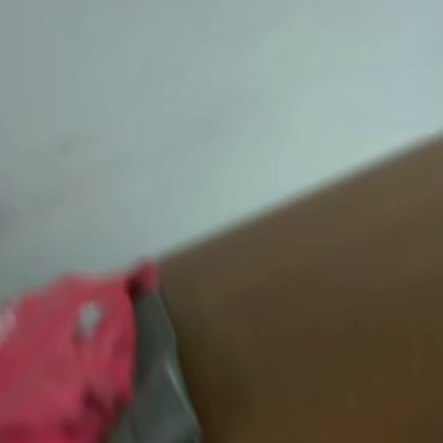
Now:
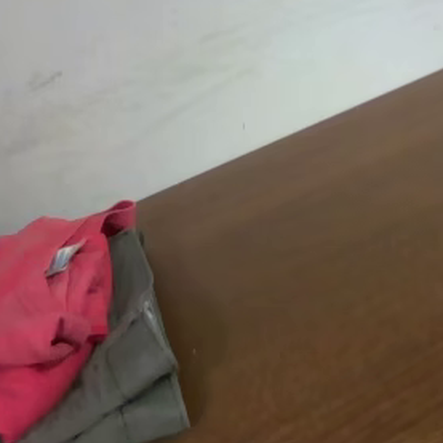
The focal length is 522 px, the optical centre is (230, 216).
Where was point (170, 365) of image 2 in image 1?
[193, 430]
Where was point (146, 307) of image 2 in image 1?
[169, 371]
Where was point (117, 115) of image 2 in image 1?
[138, 176]
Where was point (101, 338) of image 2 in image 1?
[126, 400]
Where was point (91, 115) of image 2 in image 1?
[114, 176]
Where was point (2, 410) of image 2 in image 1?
out of view
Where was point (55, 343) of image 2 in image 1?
[82, 406]
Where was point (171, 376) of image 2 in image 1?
[195, 442]
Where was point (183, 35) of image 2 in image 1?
[201, 101]
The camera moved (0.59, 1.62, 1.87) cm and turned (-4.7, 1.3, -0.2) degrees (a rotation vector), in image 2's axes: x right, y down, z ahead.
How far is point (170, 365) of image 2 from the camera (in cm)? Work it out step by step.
Same point in image 1: (193, 430)
Lens distortion: small
Corrected for the turn = (193, 430) rotated by (4.7, -1.3, 0.2) degrees = (182, 382)
Shift in y = 382 - 365 = 17 px
Pixels from centre = 382 - 216 = 166 px
Depth = (focal length * move down - pixels from centre * move ahead) / shift = (522 * 1.62 - 166 * 1.87) / 17 = (845.64 - 310.42) / 17 = 535.22 / 17 = 31.5 cm
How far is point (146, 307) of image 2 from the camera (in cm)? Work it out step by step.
Same point in image 1: (169, 371)
Lens distortion: small
Corrected for the turn = (169, 371) rotated by (4.7, -1.3, 0.2) degrees = (158, 326)
Shift in y = 326 - 307 = 19 px
Pixels from centre = 326 - 216 = 110 px
Depth = (focal length * move down - pixels from centre * move ahead) / shift = (522 * 1.62 - 110 * 1.87) / 19 = (845.64 - 205.7) / 19 = 639.94 / 19 = 33.7 cm
